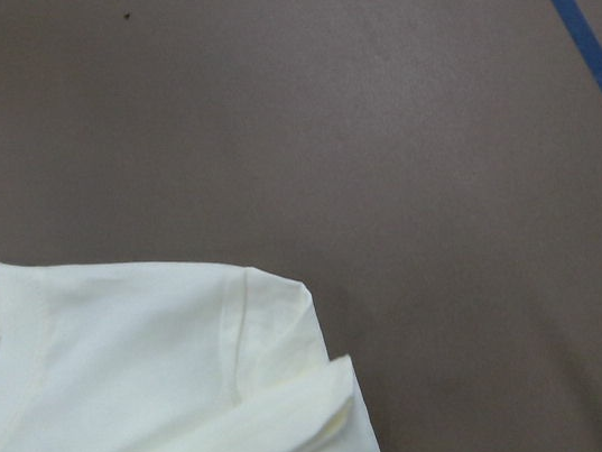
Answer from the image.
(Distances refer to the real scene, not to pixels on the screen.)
Compute the norm of the vector from the point at (x=593, y=109) to the point at (x=481, y=276). Say it as you would aloud.
=> four inches
How far is the point at (x=346, y=270) from where the picture was taken? Say it as you would aloud.
=> ten inches
Is the gap between the camera and the point at (x=235, y=135) smaller than 6 inches? Return a boolean.
=> false
